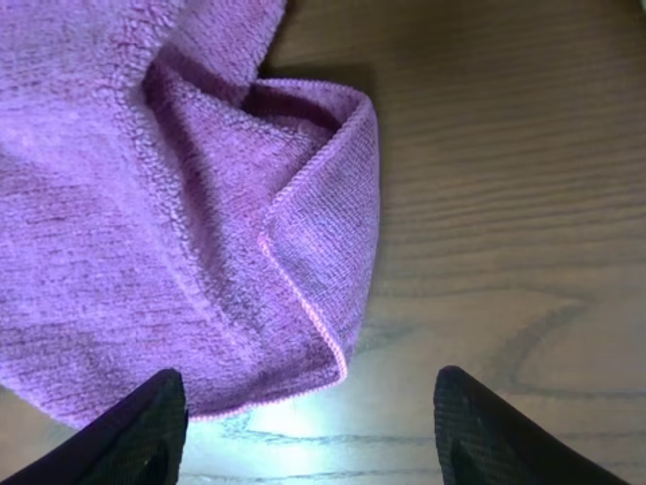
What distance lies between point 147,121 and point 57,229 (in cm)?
8.9

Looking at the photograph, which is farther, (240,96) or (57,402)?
(57,402)

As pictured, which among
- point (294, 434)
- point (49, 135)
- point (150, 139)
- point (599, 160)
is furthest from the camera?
point (294, 434)

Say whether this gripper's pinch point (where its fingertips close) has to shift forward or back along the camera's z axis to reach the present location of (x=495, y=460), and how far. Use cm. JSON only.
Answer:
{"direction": "back", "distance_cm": 3.2}

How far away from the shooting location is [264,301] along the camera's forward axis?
204 mm

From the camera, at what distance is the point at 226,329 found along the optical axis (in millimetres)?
196

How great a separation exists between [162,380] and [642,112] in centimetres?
22.7

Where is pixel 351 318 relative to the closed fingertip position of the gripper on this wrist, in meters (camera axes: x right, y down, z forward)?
(0.016, -0.004, 0.079)

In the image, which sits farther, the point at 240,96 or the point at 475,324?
the point at 475,324

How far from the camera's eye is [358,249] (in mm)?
170

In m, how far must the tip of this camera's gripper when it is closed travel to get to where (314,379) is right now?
0.103

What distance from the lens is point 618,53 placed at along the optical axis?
196mm

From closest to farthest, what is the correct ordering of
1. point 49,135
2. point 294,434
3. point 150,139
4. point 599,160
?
1. point 150,139
2. point 49,135
3. point 599,160
4. point 294,434

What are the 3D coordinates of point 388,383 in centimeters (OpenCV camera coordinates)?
(3.3, 7.2, 22.4)

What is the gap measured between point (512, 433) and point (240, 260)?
0.147 m

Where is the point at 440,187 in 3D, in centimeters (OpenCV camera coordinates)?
(5.5, -2.6, 20.7)

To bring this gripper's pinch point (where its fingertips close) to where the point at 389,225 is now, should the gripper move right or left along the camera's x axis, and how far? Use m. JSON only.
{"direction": "right", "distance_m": 0.036}

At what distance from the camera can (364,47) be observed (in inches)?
7.73

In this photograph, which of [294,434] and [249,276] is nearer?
[249,276]

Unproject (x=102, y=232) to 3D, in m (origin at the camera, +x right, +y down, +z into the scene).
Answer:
(-0.106, -0.005, 0.204)

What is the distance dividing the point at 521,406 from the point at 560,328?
45 mm

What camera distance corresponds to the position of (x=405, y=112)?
0.201m

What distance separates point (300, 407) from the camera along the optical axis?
8.92 inches

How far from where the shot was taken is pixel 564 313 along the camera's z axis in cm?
21.7

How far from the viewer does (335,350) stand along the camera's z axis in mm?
170

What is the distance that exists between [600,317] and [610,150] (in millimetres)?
80

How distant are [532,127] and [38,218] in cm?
23.7
